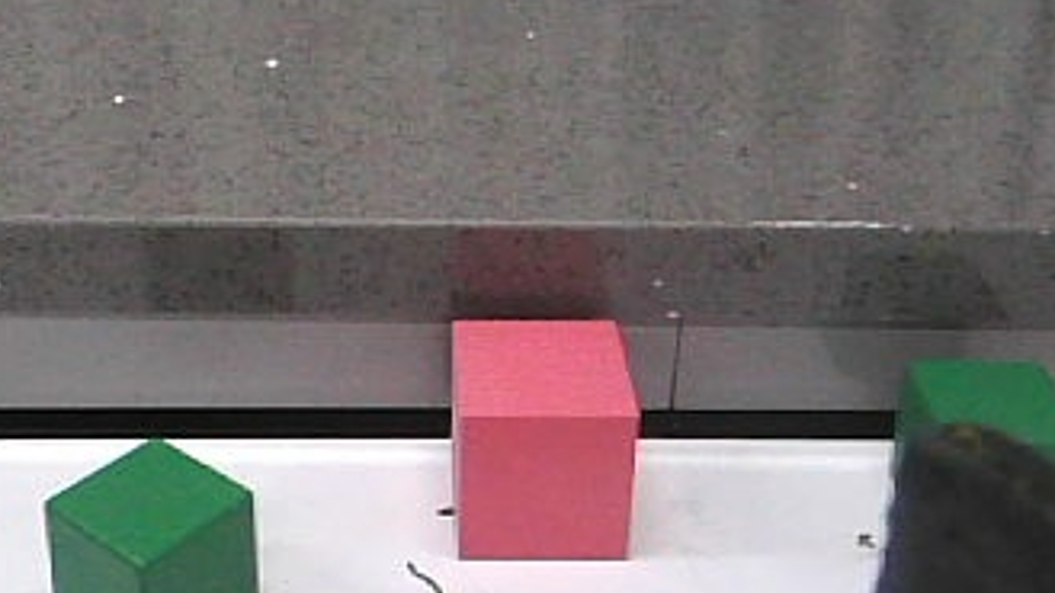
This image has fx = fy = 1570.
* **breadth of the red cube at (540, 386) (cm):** 6.0
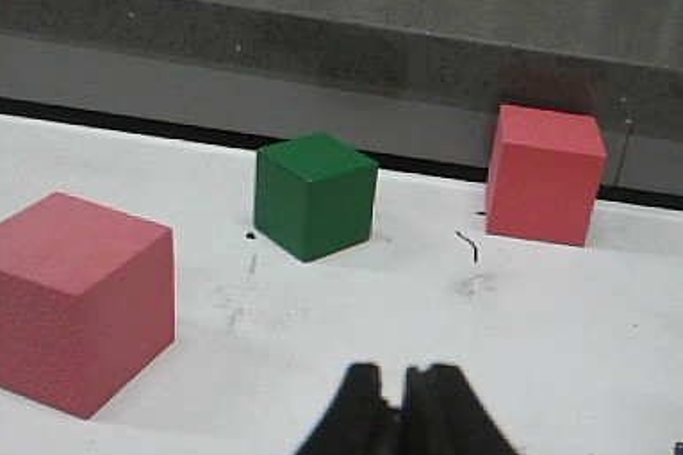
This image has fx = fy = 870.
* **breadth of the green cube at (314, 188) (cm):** 6.3
